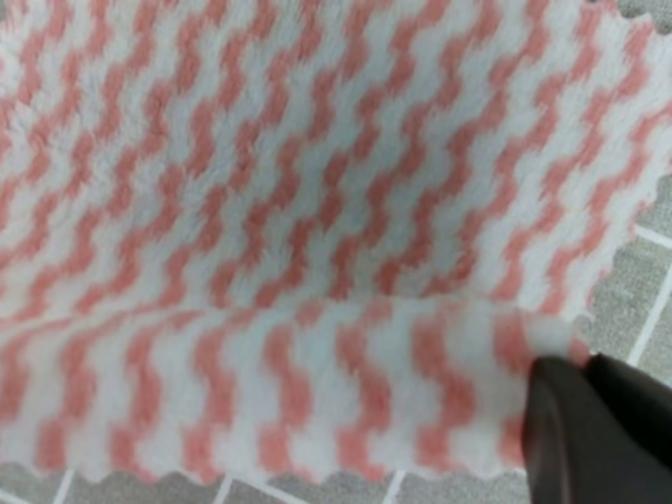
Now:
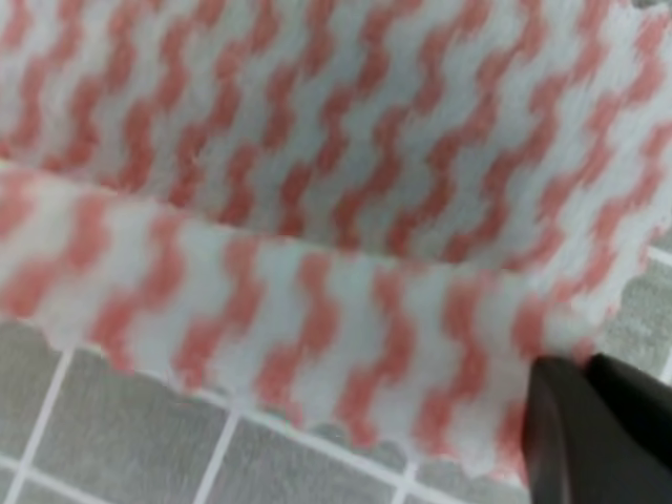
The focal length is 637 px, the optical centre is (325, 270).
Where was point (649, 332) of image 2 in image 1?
[631, 296]
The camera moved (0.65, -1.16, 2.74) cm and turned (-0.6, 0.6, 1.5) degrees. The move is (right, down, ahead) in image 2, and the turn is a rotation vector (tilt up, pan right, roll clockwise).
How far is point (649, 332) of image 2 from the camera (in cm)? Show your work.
In image 1: (631, 296)
Lens distortion: small
Corrected for the turn = (631, 296) rotated by (0.6, -0.6, -1.5) degrees = (623, 281)
Parallax in y = 281 - 332 = -51 px
Pixels from centre = 281 - 270 = 11 px
Depth = (focal length * move down - pixels from centre * move ahead) / parallax = (637 * (-1.16) - 11 * 2.74) / (-51) = (-738.92 - 30.14) / (-51) = -769.06 / (-51) = 15.1 cm
